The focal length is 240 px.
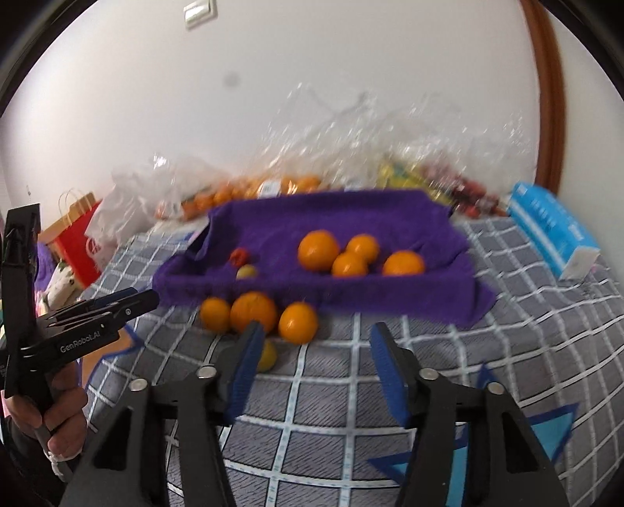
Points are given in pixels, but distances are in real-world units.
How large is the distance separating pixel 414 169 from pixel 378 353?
0.353m

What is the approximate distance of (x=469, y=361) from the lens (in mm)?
147

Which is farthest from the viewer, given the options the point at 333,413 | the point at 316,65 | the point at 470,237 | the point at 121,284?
the point at 316,65

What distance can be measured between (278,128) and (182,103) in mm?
292

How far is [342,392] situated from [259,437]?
0.067 meters

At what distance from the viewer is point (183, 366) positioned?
180 mm

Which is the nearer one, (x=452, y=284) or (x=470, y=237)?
(x=452, y=284)

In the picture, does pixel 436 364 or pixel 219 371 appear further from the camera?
pixel 436 364

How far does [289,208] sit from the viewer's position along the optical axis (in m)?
0.375

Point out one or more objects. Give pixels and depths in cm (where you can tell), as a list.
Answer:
- blue tissue box (553, 226)
- purple towel-lined tray (331, 222): 34.8 cm
- small yellow-green fruit (246, 272)
- small yellow fruit (267, 357)
- red paper bag (74, 230)

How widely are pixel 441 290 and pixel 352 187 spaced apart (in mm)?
254

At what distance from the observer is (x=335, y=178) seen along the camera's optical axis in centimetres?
40.4

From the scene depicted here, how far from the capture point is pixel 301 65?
0.360m

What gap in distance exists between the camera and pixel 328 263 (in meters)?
0.245

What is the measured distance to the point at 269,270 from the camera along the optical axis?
277 millimetres

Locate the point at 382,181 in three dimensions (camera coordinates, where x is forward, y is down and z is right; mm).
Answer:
(374, -141, 109)

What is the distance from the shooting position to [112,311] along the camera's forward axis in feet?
0.415

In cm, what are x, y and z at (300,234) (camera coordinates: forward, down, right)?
(33.1, -4.3, -2.3)
